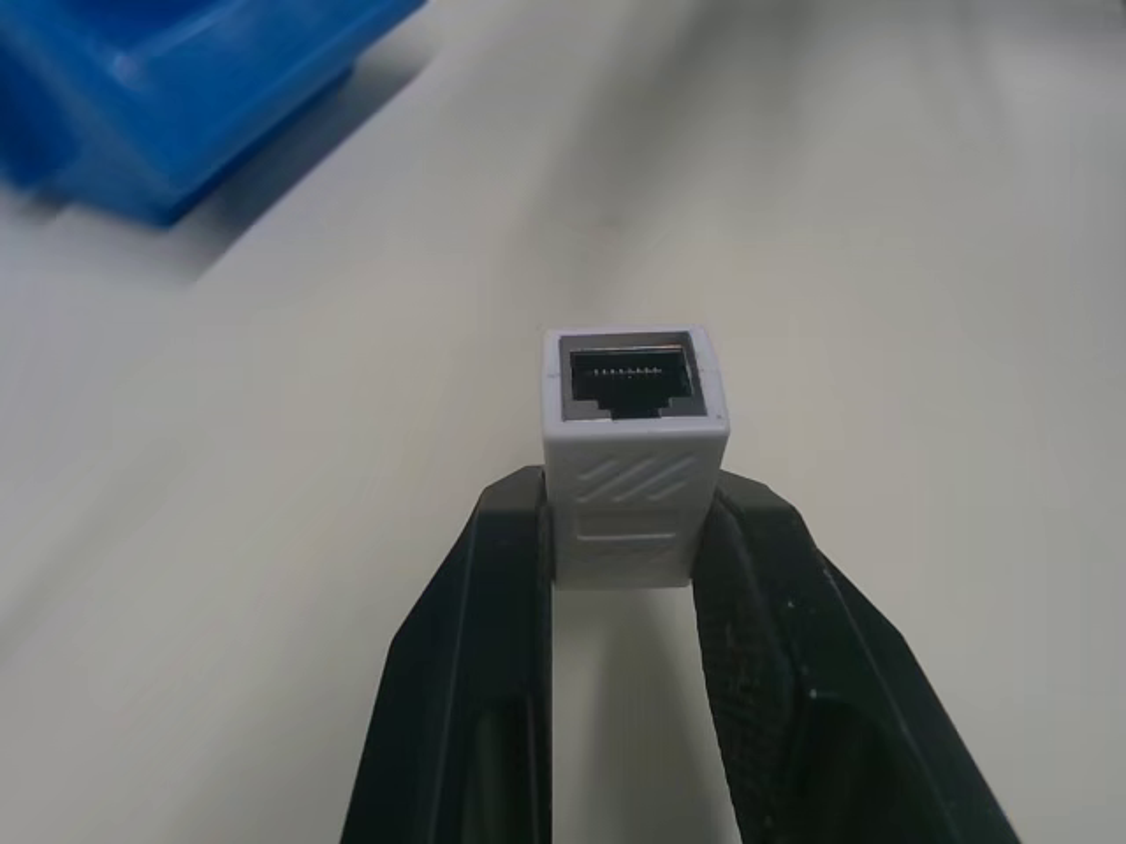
**How wide is the white coupler at (630,451) from the gripper's point of view? (Unit: meters) Leave out the unit.**
0.020

